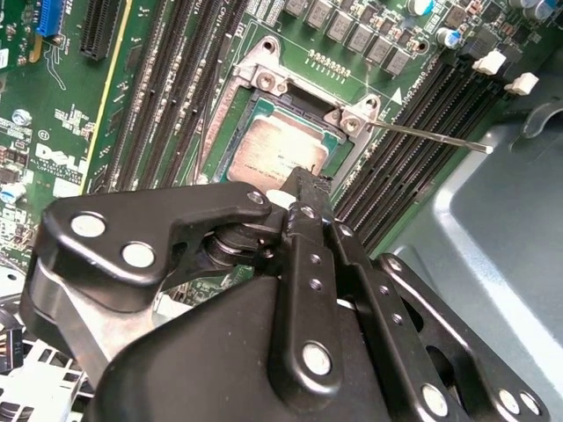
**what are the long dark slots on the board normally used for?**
holding RAM modules

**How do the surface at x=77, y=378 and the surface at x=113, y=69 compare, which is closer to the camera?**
The surface at x=113, y=69.

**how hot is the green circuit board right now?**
can't tell from a photo

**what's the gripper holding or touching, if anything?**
can't tell for sure, fingertips are over the cpu socket area

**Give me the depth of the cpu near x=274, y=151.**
6.9 inches.

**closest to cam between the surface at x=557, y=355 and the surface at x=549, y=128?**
The surface at x=557, y=355.

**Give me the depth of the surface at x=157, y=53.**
6.0 inches.

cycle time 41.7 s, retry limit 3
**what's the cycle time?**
The cycle time is 41.7 s.

